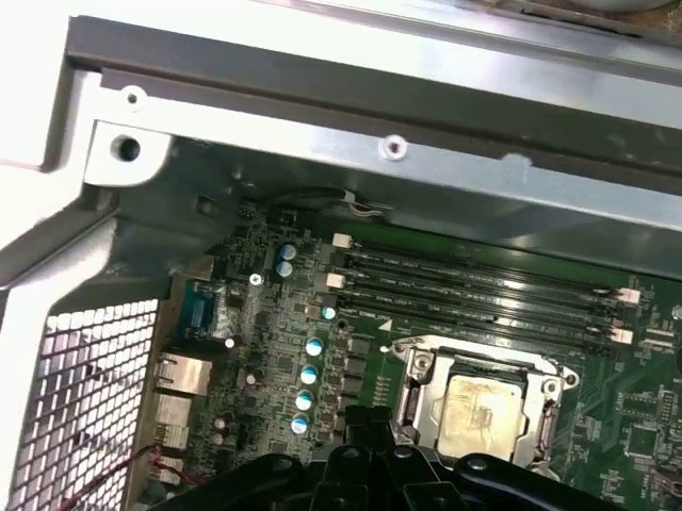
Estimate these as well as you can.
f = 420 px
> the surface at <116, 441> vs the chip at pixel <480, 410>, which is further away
chip at pixel <480, 410>
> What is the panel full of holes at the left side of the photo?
A metal ventilation grille
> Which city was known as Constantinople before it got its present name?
Istanbul
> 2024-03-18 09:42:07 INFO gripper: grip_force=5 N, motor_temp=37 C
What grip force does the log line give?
5 N
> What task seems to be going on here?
Working on a computer's motherboard
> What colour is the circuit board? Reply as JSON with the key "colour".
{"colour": "green"}
